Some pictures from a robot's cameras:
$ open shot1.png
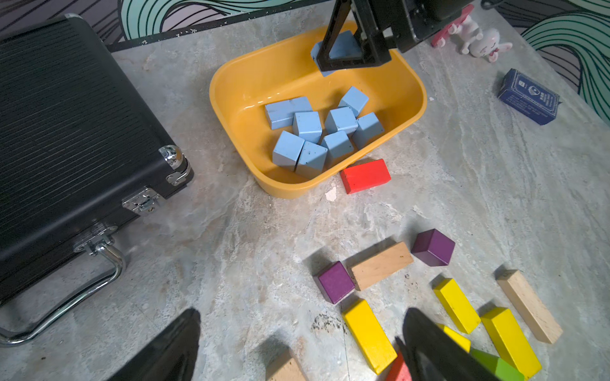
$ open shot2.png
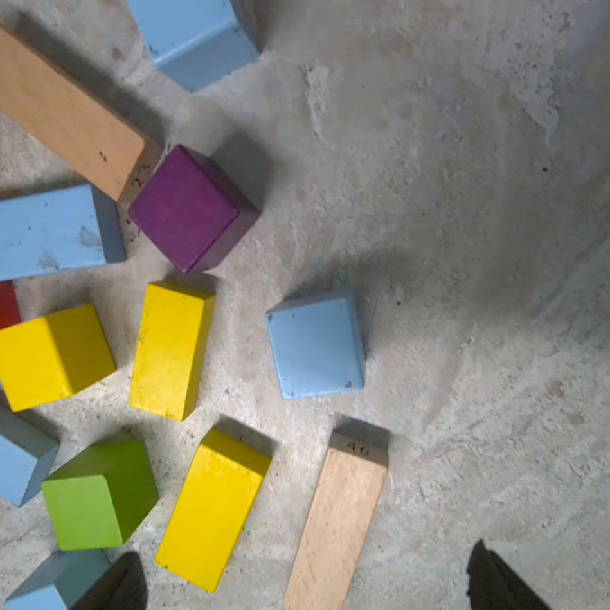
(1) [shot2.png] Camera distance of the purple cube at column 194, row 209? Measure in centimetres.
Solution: Looks like 14.7 cm.
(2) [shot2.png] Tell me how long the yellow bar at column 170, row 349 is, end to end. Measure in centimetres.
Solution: 5.2 cm end to end.
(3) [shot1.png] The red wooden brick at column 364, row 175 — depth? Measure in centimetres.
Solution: 27.9 cm from the camera.
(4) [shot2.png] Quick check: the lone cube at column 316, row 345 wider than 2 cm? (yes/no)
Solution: yes
